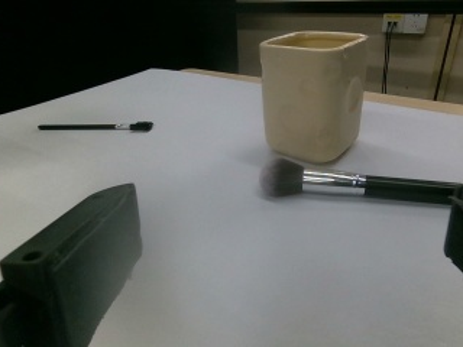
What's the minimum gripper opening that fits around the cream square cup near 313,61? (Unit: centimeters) 9.5 cm.
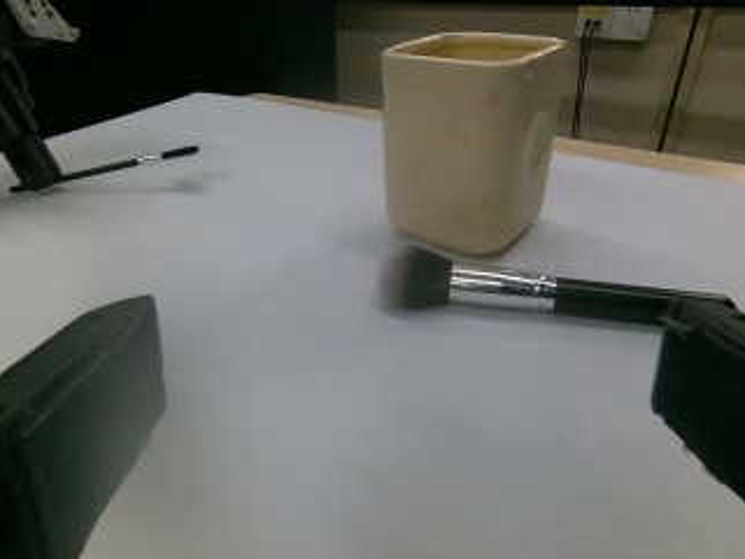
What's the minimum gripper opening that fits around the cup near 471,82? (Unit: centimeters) 9.3 cm.
